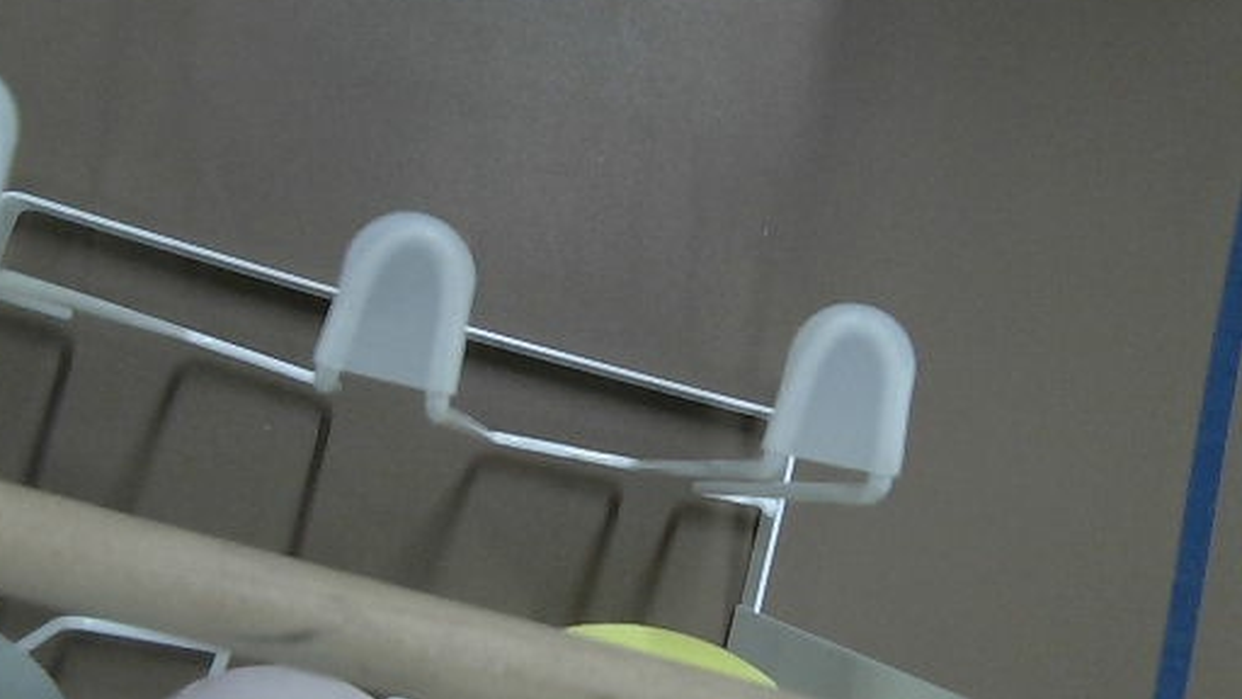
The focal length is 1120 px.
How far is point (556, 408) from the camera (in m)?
0.321
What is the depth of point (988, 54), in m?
0.343
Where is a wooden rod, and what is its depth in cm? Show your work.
Position in the image: (57, 552)
Edge pixels: (389, 693), (415, 592)
Size in the image = √((415 − 389)² + (693 − 592)²) = 104 px
True size ≈ 1.3 cm
Depth = focal length × true size / size in the image = 1120 × 1.3 / 104 = 14.0 cm
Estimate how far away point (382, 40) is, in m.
0.323
